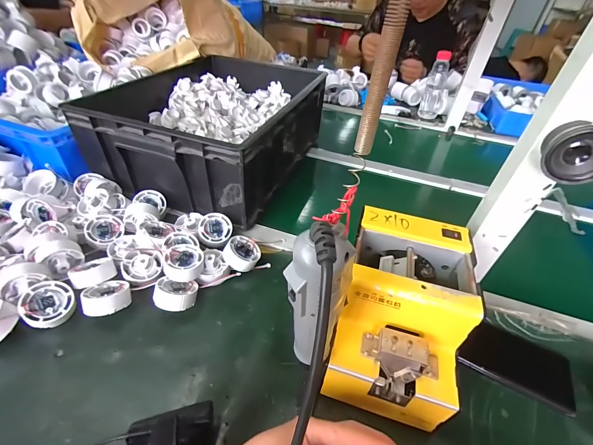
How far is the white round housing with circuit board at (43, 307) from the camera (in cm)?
38.5
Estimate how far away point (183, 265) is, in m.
0.423
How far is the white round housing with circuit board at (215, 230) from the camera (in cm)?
51.2
